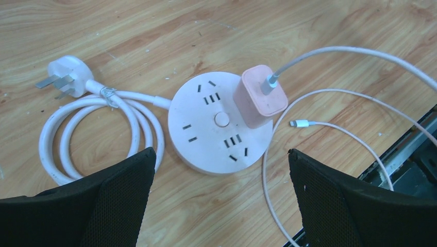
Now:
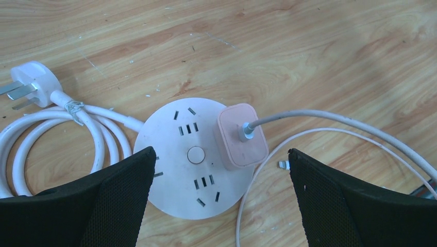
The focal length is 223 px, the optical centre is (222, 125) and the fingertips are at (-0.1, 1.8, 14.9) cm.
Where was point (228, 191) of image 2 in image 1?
[254, 146]
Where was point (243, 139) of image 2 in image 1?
[267, 91]
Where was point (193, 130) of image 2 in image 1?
[216, 99]
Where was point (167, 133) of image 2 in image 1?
[194, 103]
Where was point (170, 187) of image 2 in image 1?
[205, 148]
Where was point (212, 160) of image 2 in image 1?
[236, 122]
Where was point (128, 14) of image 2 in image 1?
[137, 9]
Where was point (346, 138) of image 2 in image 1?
[342, 96]
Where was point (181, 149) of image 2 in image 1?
[208, 116]
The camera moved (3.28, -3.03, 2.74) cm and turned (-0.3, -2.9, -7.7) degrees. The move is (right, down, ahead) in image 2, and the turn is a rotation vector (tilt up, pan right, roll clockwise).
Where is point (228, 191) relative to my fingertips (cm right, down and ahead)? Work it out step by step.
Match in image 1: (254, 146)
Lens distortion: small
Corrected for the turn = (254, 146) rotated by (0.3, 2.9, 7.7) degrees = (262, 150)
Parallax in y = 150 - 191 = -41 px
Pixels from centre = 150 - 125 = 25 px
Depth = (focal length * move down - pixels from centre * move ahead) / parallax = (223 * (-3.03) - 25 * 2.74) / (-41) = (-675.69 - 68.5) / (-41) = -744.19 / (-41) = 18.2 cm
Right of the camera = (x - centre x) * depth / focal length = (228 - 222) * 18.2 / 223 = 0.5 cm
Down from the camera = (y - centre y) * depth / focal length = (191 - 125) * 18.2 / 223 = 5.4 cm
From the fingertips = (right, down, depth) - fingertips = (0.5, 5.4, 18.2) - (-0.1, 1.8, 14.9) = (0.6, 3.6, 3.3) cm
Is that point where the fingertips would close? no
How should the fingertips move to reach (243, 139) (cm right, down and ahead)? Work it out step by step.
Match in image 1: (267, 91)
Lens distortion: small
Corrected for the turn = (267, 91) rotated by (0.3, 2.9, 7.7) degrees = (283, 97)
Parallax in y = 97 - 139 = -42 px
Pixels from centre = 97 - 125 = -28 px
Depth = (focal length * move down - pixels from centre * move ahead) / parallax = (223 * (-3.03) - (-28) * 2.74) / (-42) = (-675.69 - (-76.72)) / (-42) = -598.97 / (-42) = 14.3 cm
Right of the camera = (x - centre x) * depth / focal length = (243 - 222) * 14.3 / 223 = 1.3 cm
Down from the camera = (y - centre y) * depth / focal length = (139 - 125) * 14.3 / 223 = 0.9 cm
From the fingertips = (right, down, depth) - fingertips = (1.3, 0.9, 14.3) - (-0.1, 1.8, 14.9) = (1.4, -0.9, -0.6) cm
Is that point where the fingertips would close? maybe
